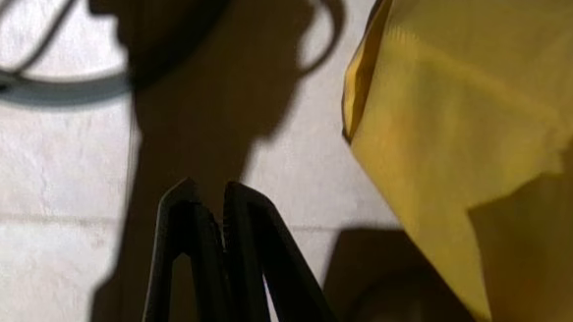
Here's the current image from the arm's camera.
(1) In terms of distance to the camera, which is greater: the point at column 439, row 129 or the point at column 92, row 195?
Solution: The point at column 92, row 195.
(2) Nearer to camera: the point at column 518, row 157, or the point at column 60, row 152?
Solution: The point at column 518, row 157.
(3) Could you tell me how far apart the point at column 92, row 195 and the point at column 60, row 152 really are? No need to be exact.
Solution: 4 cm.
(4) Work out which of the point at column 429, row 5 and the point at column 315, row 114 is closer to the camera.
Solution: The point at column 429, row 5.
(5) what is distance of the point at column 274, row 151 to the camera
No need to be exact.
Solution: 51 cm.
